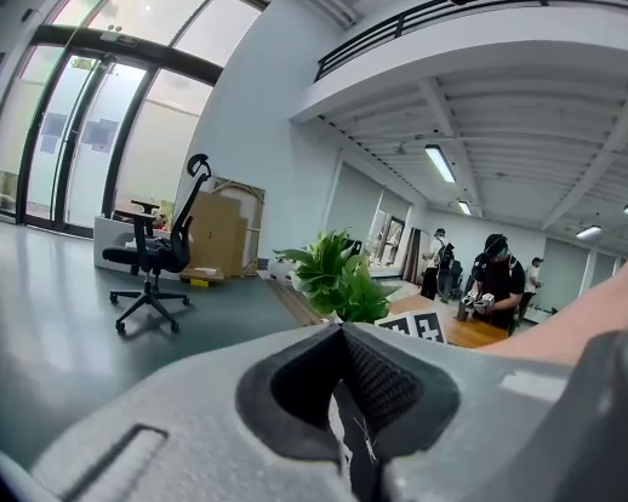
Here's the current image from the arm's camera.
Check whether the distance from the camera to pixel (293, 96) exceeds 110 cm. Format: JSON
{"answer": true}
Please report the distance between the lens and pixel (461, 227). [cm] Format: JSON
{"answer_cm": 403}
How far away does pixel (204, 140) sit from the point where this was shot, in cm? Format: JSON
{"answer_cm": 195}
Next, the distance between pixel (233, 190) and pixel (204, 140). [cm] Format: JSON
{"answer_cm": 76}
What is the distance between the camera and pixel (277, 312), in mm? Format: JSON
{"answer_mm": 1926}
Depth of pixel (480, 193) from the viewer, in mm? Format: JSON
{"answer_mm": 3017}
